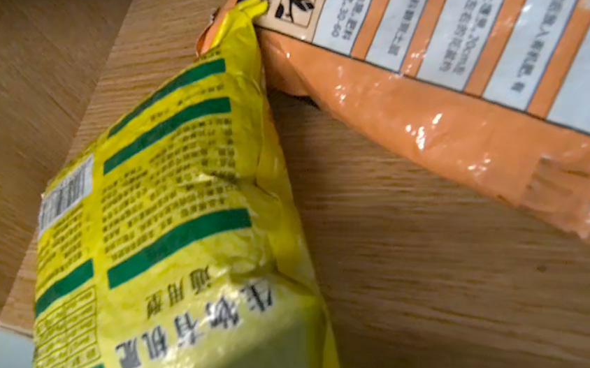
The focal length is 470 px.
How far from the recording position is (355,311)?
12.5 cm

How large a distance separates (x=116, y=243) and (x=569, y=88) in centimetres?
10.9

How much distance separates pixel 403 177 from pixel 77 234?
0.303 feet

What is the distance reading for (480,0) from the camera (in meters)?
0.122

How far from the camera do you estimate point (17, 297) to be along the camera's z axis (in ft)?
0.551

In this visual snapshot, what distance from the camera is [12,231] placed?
171mm

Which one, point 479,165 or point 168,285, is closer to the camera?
point 168,285

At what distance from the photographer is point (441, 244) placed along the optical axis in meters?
0.127

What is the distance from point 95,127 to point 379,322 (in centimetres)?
14.4

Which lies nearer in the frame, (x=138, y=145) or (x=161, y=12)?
(x=138, y=145)

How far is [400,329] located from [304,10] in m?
0.085

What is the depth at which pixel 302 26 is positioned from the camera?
0.456 ft

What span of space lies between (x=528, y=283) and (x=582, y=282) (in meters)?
0.010

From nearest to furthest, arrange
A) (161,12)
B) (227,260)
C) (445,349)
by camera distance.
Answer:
(227,260) → (445,349) → (161,12)

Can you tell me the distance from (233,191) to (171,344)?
3.3 centimetres

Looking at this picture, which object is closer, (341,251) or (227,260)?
(227,260)

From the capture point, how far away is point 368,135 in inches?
5.47

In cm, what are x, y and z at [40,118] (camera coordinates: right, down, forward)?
(-10.6, -2.5, 18.3)

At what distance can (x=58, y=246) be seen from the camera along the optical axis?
0.415 feet

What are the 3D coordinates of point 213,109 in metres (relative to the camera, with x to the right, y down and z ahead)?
(-0.021, -0.017, 0.119)

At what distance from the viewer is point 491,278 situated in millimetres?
119

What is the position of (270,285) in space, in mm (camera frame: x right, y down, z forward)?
(-5, 19, 91)

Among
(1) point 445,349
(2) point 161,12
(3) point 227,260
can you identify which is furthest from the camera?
(2) point 161,12
